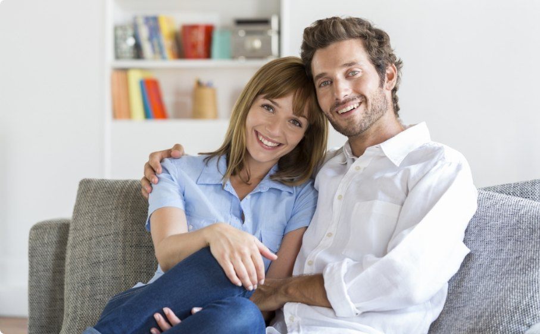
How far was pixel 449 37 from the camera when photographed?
3.11 m

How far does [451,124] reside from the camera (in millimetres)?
3117

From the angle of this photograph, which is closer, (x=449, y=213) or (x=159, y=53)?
(x=449, y=213)

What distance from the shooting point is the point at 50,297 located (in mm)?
1844

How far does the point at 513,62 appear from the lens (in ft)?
10.0

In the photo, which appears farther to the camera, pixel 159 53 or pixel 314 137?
pixel 159 53

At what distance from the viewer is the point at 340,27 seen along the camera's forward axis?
5.53 feet

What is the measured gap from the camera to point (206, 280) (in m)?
1.27

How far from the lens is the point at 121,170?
3.37m

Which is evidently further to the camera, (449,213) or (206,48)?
(206,48)

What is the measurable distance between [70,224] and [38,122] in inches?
71.7

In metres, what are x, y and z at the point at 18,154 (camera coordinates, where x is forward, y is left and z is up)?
(3.47, 1.53, 0.08)

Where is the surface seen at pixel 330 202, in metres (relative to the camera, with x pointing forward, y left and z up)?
(1.57, -0.17, -0.10)

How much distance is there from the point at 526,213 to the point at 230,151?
0.84m

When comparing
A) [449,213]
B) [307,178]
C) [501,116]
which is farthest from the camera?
[501,116]

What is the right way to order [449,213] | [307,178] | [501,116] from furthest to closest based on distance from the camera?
[501,116], [307,178], [449,213]

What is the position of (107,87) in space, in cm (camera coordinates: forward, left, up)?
(336, 96, 47)

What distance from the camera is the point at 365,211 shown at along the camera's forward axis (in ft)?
4.77

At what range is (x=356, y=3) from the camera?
3.19 meters

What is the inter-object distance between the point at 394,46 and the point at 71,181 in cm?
205

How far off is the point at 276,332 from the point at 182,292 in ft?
0.91

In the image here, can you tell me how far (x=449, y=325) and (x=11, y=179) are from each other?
2945 mm

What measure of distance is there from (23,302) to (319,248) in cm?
258
